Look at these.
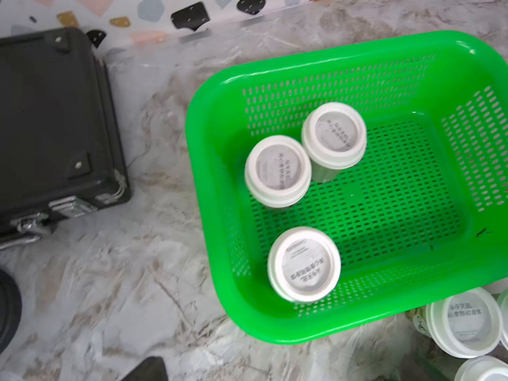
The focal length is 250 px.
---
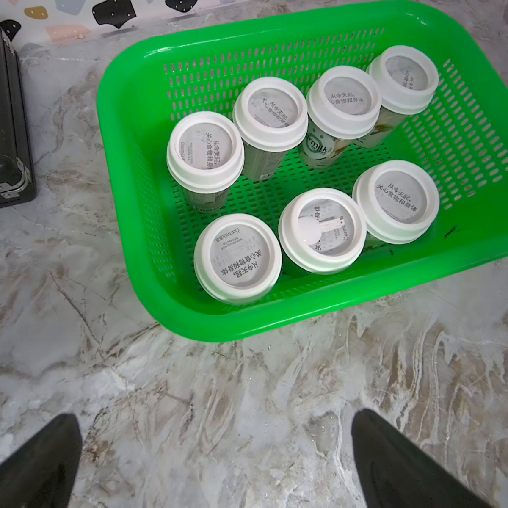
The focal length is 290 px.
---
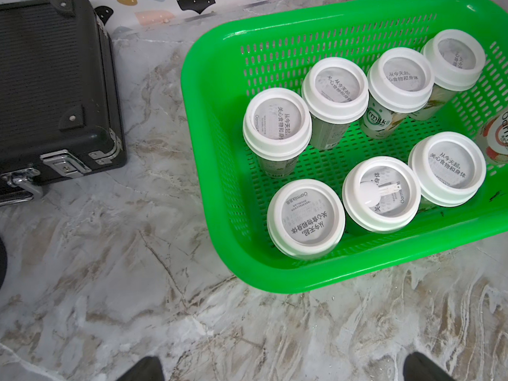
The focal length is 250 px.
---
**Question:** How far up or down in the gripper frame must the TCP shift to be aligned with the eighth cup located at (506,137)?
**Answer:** up 4.7 cm

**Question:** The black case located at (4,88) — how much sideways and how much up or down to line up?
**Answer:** left 29.9 cm / up 8.7 cm

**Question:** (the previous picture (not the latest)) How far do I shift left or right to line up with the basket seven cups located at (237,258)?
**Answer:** right 1.8 cm

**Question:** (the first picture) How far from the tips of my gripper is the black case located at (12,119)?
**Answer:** approx. 37.7 cm

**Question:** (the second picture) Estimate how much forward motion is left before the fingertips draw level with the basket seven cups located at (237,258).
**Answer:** approx. 14.7 cm

